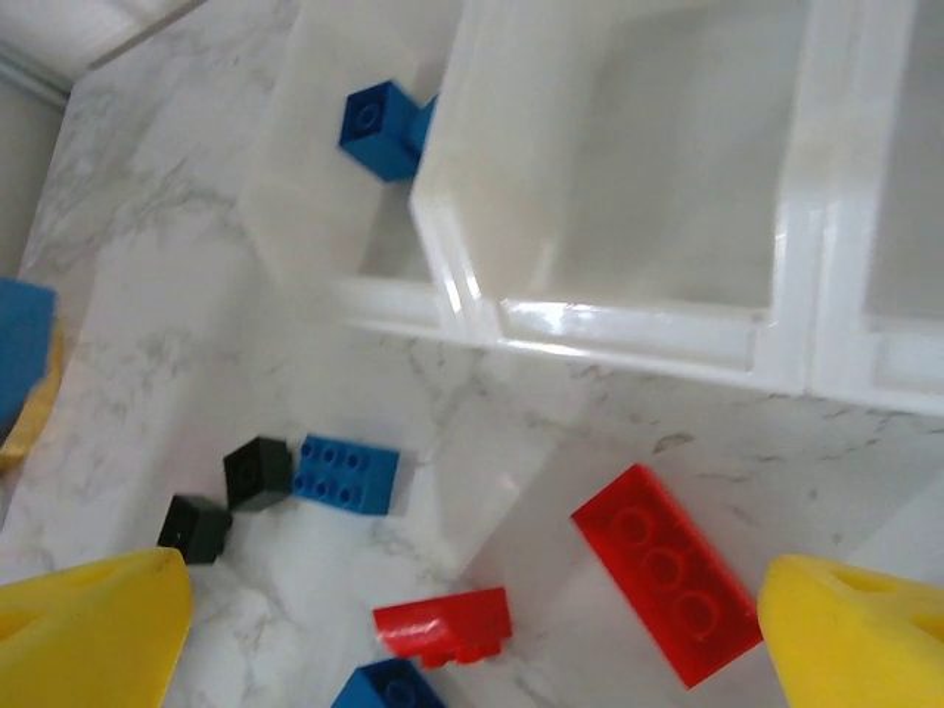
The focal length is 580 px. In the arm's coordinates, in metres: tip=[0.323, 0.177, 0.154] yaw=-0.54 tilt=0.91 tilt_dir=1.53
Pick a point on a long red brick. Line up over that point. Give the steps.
Long red brick: pixel (667, 573)
Going straight down, the gripper lands at: (671, 572)
Offset right in the image: about -0.001 m
Offset up in the image: about -0.001 m
Image right, in the arm's axes = (cos(yaw), sin(yaw)) = (cos(-0.54), sin(-0.54)) = (0.858, -0.514)
Image up, in the arm's axes = (-sin(yaw), cos(yaw)) = (0.514, 0.858)
Move = offset right * image right + offset up * image up = -0.001 * (0.858, -0.514) + (-0.001) * (0.514, 0.858) = (-0.001, 0.000) m
Goal = tip + move = (0.323, 0.177) + (-0.001, 0.000) = (0.322, 0.177) m
Length of the move = sqrt((-0.001)^2 + 0.000^2) = 0.001 m
Lined up before moving (within 0.02 m)? 0.001 < 0.02, so yes
